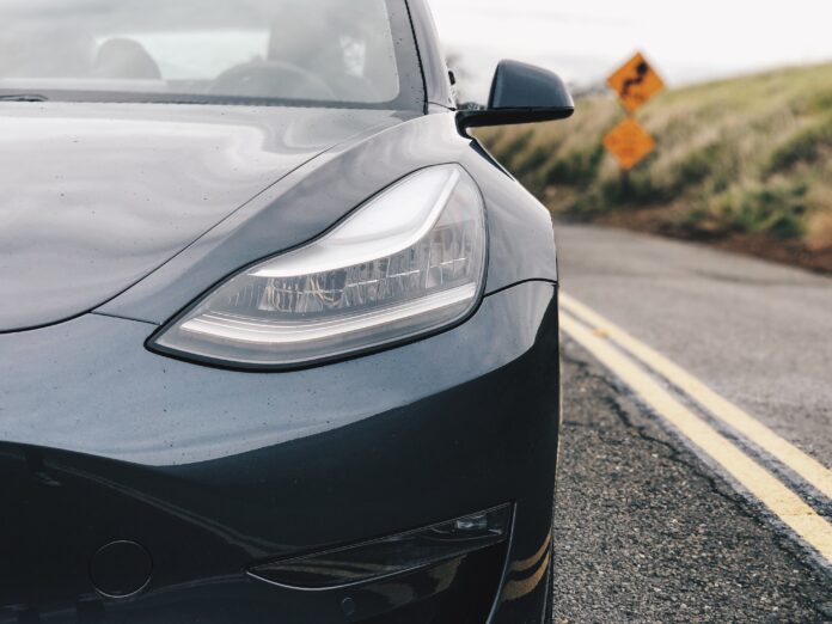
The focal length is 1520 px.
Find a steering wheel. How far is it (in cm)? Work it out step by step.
Pixel: (271, 81)
Endpoints: (215, 79), (331, 87)
Size in pixels = √((331 - 215)² + (87 - 79)²) = 116 px
Real size ≈ 35.4 cm
Depth = focal length × real size / size in pixels = 1520 × 35.4 / 116 = 463.9 cm
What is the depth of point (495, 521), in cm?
345.2
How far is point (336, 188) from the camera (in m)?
3.62
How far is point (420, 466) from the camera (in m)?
3.35
